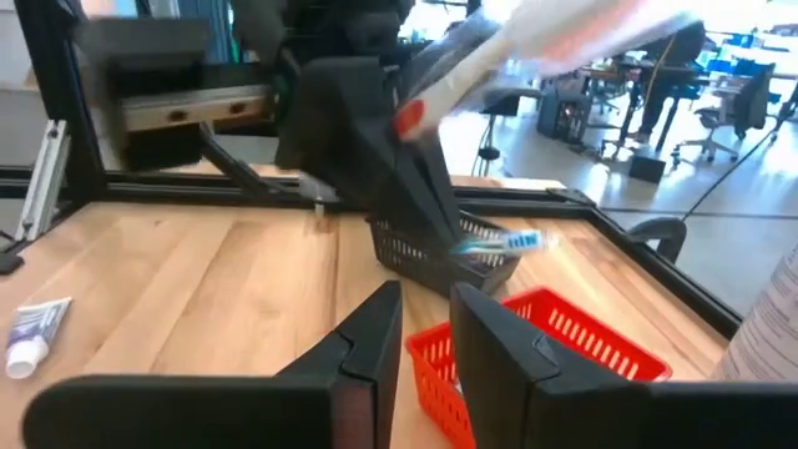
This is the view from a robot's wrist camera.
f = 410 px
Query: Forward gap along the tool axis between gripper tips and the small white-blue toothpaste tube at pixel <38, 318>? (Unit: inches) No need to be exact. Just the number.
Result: 7
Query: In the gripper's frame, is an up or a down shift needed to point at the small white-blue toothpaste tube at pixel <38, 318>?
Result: down
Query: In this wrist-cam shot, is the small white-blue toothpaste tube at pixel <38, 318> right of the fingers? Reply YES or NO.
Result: NO.
